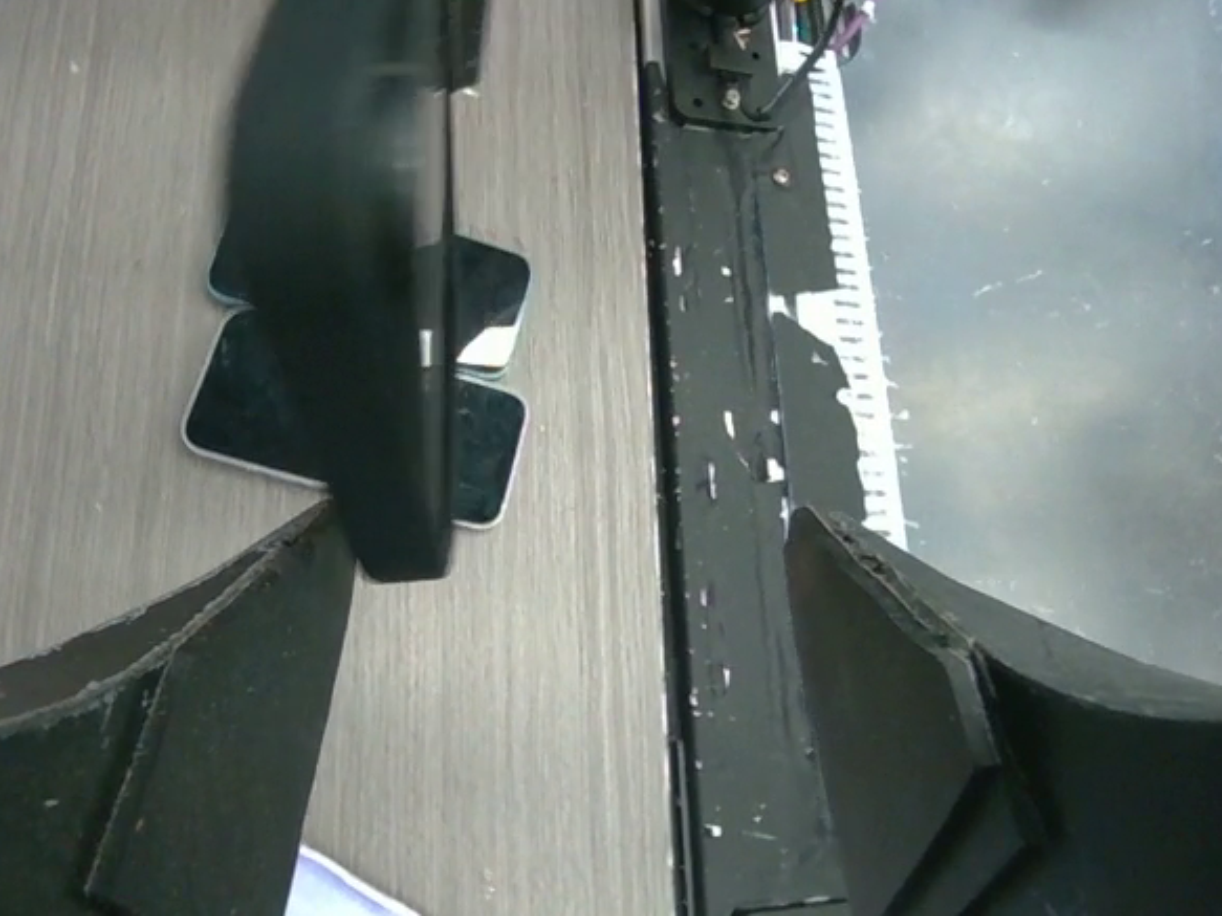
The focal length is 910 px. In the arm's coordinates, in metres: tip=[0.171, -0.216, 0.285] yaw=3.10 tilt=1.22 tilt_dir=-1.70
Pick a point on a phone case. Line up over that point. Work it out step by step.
Phone case: at (489, 294)
Going straight down, the gripper lands at: (437, 658)
Error right in the picture ≈ 0.015 m
Error up in the picture ≈ 0.177 m
Picture right, in the arm's axes = (cos(yaw), sin(yaw)) = (cos(3.10), sin(3.10)) = (-0.999, 0.042)
Picture up, in the arm's axes = (-sin(yaw), cos(yaw)) = (-0.042, -0.999)
Move = error right · picture right + error up · picture up = 0.015 · (-0.999, 0.042) + 0.177 · (-0.042, -0.999) = (-0.022, -0.176) m
New position = tip + move = (0.171, -0.216) + (-0.022, -0.176) = (0.149, -0.392) m
Length of the move = √((-0.022)² + (-0.176)²) = 0.177 m
Lined up before moving (within 0.02 m)? 0.177 ≥ 0.02, so no
